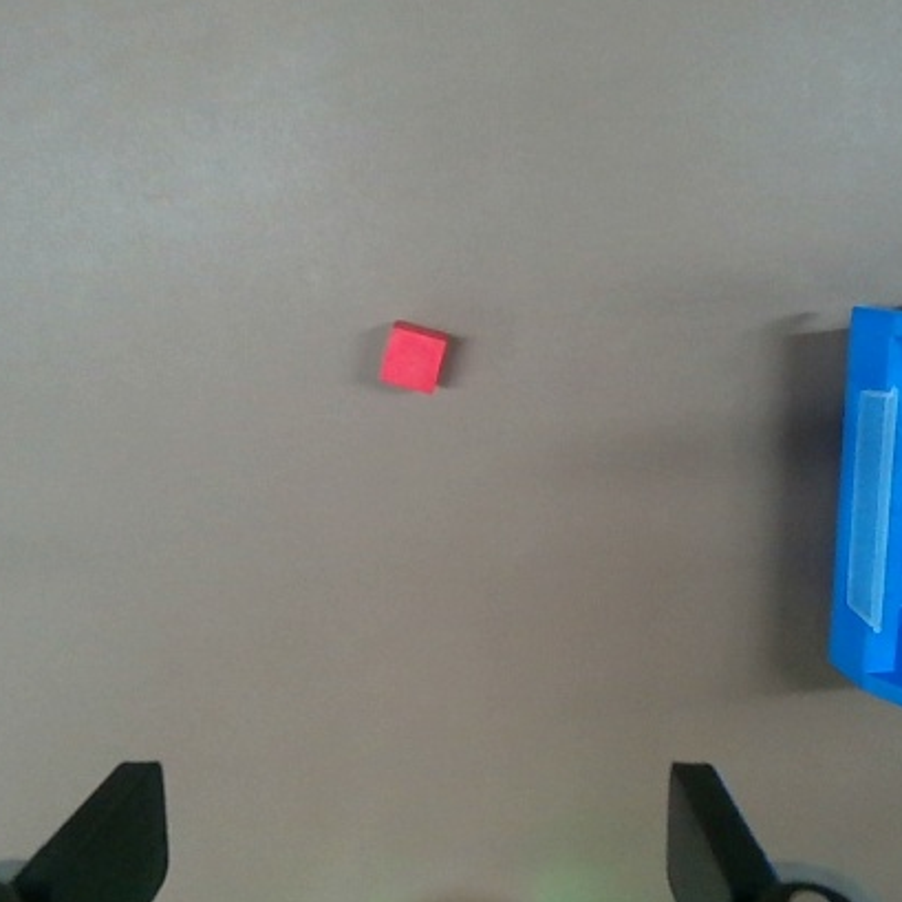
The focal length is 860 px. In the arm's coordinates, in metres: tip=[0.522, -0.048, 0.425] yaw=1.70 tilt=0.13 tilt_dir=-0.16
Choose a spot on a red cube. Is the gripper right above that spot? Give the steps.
Red cube: pixel (413, 356)
Spot straight below the gripper: (480, 455)
Error right in the picture ≈ -0.040 m
Error up in the picture ≈ 0.068 m
Picture right, in the arm's axes = (cos(yaw), sin(yaw)) = (cos(1.70), sin(1.70)) = (-0.129, 0.992)
Picture up, in the arm's axes = (-sin(yaw), cos(yaw)) = (-0.992, -0.129)
Move = error right × picture right + error up × picture up = -0.040 × (-0.129, 0.992) + 0.068 × (-0.992, -0.129) = (-0.062, -0.048) m
Target = tip + move = (0.522, -0.048) + (-0.062, -0.048) = (0.460, -0.096) m
Length of the move = √((-0.062)² + (-0.048)²) = 0.078 m
Lined up (within 0.02 m)? 0.078 ≥ 0.02, so no
